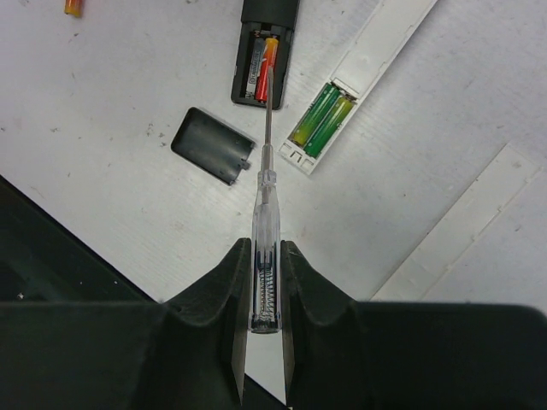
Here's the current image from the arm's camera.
If something struck the open white remote on its right as seen in the photo, would the open white remote move toward the middle or the edge of the frame?
1: the middle
2: the edge
1
Reading the picture like a line of English text, which of the long thin white cover strip or the open white remote would you reach last?
1: the open white remote
2: the long thin white cover strip
2
If the left half of the photo were blacked out, could you still see the long thin white cover strip?
1: yes
2: no
1
Cropping away the lower part of the picture bit by bit, which of the open white remote or the long thin white cover strip is the last to remain?
1: the open white remote
2: the long thin white cover strip
1
